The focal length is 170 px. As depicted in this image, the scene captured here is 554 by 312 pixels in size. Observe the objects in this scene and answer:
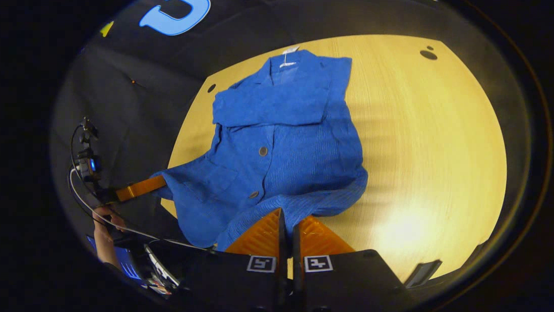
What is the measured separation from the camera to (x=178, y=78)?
668 millimetres

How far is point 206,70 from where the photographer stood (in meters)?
0.688

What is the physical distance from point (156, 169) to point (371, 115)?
154.7 cm

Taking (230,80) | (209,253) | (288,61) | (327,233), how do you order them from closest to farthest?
(209,253) → (327,233) → (288,61) → (230,80)

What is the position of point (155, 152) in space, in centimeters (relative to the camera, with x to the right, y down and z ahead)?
(-101.3, -2.6, 106.7)

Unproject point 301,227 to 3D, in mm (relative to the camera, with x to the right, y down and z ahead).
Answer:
(19, 65, 116)

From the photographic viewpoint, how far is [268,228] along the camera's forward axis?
113 mm

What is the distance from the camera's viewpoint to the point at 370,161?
0.786ft

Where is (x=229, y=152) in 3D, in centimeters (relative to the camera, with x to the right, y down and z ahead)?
(-12.2, -0.9, 40.3)

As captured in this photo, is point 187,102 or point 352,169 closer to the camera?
point 352,169

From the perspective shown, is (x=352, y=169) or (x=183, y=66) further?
(x=183, y=66)

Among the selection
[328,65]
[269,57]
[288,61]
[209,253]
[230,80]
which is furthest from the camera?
[230,80]

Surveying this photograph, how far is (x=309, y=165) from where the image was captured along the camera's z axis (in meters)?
0.287

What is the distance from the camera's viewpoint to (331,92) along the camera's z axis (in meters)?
0.310

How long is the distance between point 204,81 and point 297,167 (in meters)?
0.814

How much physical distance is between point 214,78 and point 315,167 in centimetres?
75.0

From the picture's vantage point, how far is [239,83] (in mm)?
526

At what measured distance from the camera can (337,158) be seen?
263 mm

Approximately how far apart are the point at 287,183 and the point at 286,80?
32.0cm

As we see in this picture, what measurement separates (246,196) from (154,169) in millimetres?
1309

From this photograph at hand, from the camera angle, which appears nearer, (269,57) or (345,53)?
(345,53)

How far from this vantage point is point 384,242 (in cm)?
17.6

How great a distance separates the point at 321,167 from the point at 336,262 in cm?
22.1
